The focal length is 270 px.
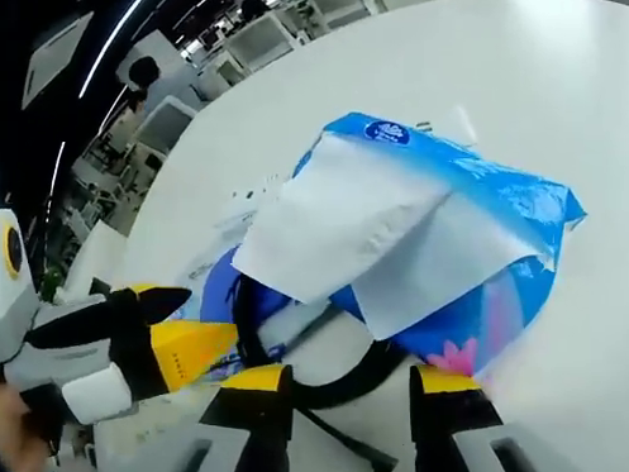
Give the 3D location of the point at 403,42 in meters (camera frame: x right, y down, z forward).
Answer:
(0.164, -0.392, 0.413)

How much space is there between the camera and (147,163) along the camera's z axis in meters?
3.629

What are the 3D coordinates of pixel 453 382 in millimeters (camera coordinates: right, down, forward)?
(53, 57, 82)

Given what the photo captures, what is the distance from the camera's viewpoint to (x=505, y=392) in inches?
4.51

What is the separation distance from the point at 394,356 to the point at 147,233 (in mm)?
631

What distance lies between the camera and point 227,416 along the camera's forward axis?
0.223 ft

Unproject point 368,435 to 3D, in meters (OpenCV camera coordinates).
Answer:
(0.035, 0.139, 0.146)

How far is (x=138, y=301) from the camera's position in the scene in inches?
6.96

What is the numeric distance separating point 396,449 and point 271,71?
90.1cm

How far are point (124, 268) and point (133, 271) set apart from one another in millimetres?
95

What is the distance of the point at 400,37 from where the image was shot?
434 millimetres

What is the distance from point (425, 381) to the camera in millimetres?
87

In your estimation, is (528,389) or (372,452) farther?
(372,452)

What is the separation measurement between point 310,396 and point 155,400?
10.63 inches

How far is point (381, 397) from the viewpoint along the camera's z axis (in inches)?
6.18

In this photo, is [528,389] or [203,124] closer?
[528,389]

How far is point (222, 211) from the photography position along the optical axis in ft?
1.288

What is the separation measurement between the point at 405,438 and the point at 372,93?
1.345 ft

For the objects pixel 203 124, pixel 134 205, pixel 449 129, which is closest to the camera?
pixel 449 129

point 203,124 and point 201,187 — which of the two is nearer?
point 201,187

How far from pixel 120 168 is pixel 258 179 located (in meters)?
4.704

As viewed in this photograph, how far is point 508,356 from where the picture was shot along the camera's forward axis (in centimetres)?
12.6

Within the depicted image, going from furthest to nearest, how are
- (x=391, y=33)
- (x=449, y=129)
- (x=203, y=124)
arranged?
(x=203, y=124) → (x=391, y=33) → (x=449, y=129)
